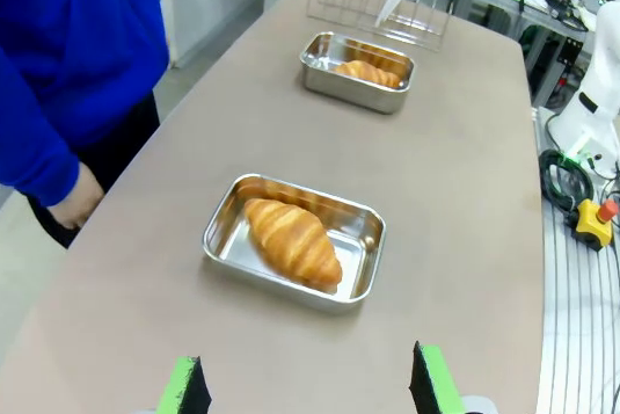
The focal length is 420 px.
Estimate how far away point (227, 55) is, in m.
0.722
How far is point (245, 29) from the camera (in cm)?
241.1
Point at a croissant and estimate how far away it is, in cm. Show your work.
Pixel: (291, 235)
Endpoints: (265, 256), (323, 227)
Apparent size = √((323 - 265)² + (256 - 227)²) = 65 px
True size ≈ 7.3 cm
Distance = focal length · true size / apparent size = 420 · 7.3 / 65 = 47.2 cm
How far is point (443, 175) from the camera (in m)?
0.603
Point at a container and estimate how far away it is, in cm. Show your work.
Pixel: (355, 229)
Endpoints: (277, 291), (311, 190)
Apparent size = √((311 - 277)² + (291 - 190)²) = 107 px
True size ≈ 12.4 cm
Distance = focal length · true size / apparent size = 420 · 12.4 / 107 = 48.7 cm
